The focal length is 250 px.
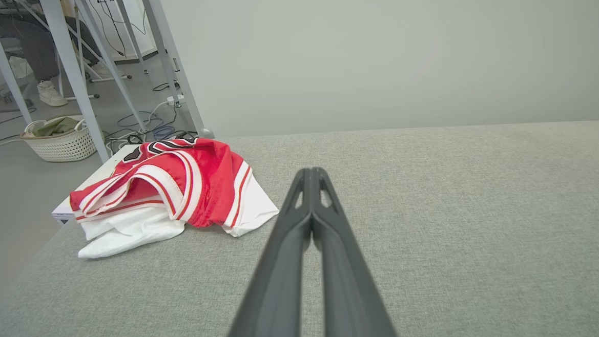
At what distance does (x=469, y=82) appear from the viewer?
575 millimetres

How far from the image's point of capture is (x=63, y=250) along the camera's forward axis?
30.3 centimetres

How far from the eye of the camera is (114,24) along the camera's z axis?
216.3 cm

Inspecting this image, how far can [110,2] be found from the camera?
81.35 inches

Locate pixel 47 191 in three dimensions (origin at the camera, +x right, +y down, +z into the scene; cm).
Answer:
(-102.6, 9.4, 98.8)

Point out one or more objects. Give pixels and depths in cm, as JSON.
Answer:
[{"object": "laundry basket", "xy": [59, 137], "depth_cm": 104.8}, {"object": "garment", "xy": [174, 198], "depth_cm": 28.0}]

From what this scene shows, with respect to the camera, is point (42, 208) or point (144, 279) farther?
point (42, 208)

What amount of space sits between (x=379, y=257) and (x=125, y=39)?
3.054 metres

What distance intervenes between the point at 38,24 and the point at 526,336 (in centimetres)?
272.5

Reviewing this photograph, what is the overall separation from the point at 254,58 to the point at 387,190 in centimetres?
47.2

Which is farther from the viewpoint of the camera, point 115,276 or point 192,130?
point 192,130

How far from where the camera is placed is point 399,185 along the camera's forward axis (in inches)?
12.56

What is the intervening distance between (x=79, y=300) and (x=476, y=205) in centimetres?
43.4

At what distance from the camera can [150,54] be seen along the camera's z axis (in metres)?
2.564

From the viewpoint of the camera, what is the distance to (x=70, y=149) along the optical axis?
3.583 ft

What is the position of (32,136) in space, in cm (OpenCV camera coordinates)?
(-121.7, -14.4, 108.4)

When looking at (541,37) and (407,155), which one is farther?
(541,37)

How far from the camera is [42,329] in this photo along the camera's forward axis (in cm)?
22.7
